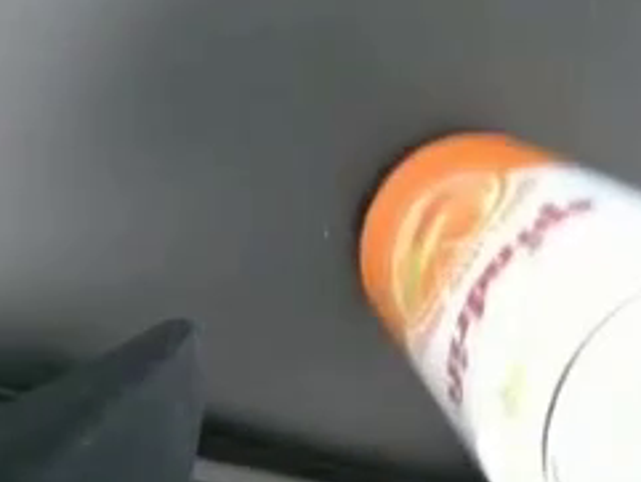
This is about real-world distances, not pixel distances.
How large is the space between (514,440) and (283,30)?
0.130 metres

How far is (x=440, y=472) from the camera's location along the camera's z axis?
0.893 ft

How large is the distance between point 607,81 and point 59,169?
0.154 m

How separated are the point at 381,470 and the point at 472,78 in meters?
0.122

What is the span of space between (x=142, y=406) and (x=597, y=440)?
80mm

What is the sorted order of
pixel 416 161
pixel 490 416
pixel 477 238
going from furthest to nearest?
pixel 416 161 → pixel 477 238 → pixel 490 416

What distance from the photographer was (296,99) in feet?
0.762

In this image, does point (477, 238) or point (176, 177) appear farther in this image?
point (176, 177)

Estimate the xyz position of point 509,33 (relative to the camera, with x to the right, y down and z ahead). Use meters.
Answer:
(0.053, -0.058, 0.237)

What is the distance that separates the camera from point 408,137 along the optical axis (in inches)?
9.44

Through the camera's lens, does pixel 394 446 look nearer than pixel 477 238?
No

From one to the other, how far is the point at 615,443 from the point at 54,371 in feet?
0.518

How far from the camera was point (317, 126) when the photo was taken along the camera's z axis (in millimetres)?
235

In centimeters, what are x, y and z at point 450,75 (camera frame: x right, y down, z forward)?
(3.7, -4.6, 23.7)

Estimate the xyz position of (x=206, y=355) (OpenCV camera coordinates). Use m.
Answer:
(-0.032, 0.032, 0.247)

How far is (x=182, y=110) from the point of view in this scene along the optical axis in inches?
8.97

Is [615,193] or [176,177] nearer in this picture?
[615,193]

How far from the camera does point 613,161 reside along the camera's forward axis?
25.1 centimetres

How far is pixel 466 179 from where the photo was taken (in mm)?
191

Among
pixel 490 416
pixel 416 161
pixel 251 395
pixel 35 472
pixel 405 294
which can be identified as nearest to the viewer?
pixel 35 472

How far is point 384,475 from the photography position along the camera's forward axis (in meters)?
0.268

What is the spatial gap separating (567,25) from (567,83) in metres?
0.017

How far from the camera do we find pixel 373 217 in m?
0.228
